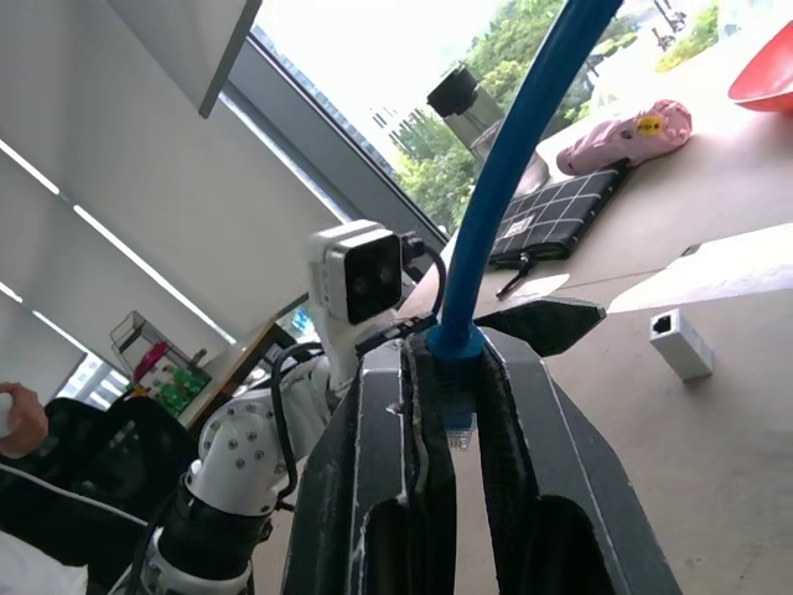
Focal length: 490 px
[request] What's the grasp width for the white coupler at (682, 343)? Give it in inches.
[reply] My estimate is 1 in.
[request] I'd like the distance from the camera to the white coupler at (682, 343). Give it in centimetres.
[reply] It's roughly 26 cm from the lens.
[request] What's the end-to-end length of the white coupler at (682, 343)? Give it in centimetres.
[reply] 4 cm or so.
